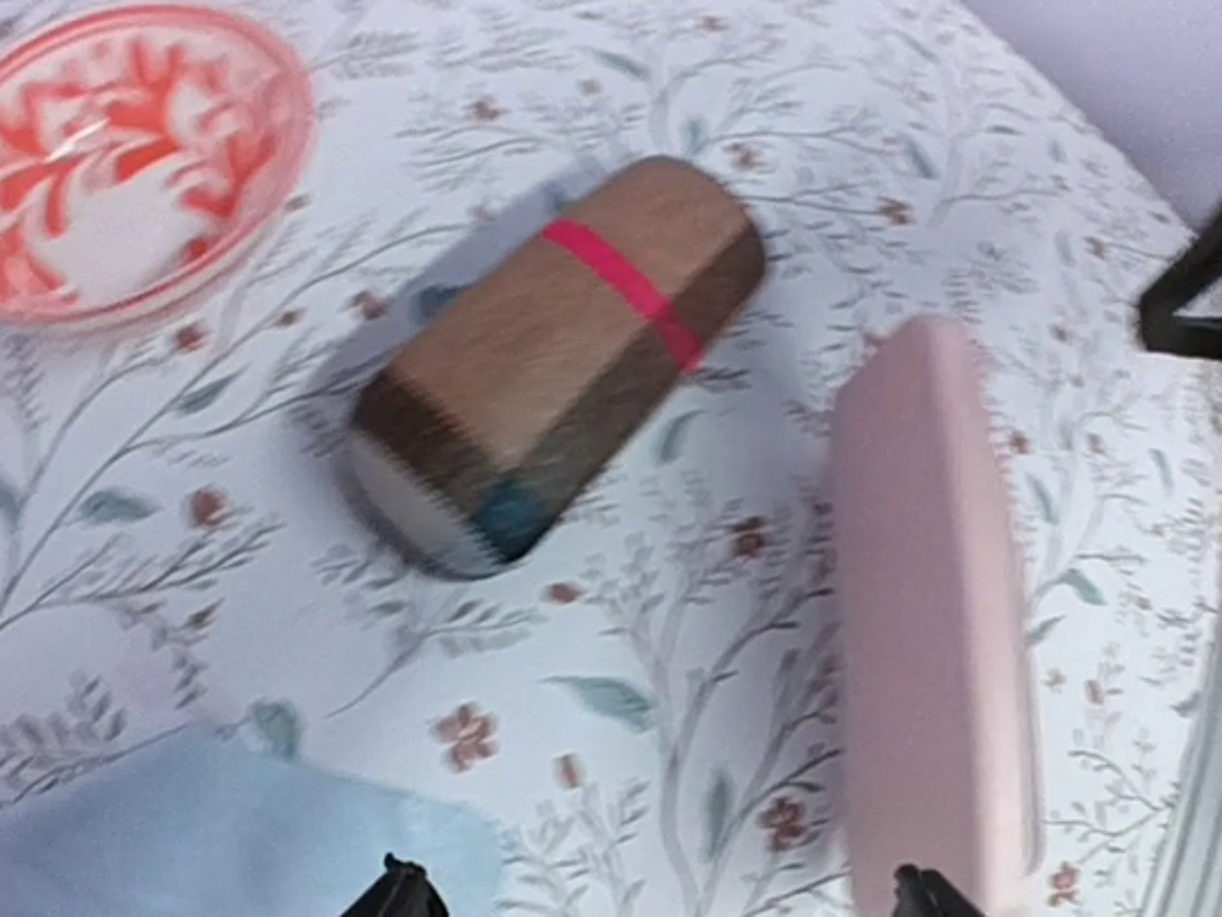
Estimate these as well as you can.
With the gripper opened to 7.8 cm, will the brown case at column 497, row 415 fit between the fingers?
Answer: Yep.
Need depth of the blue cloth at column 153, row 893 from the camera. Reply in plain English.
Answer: Maybe 15.1 cm.
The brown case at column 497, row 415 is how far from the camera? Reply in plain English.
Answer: About 18.1 cm.
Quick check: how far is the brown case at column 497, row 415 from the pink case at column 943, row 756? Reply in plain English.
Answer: Around 13.2 cm.
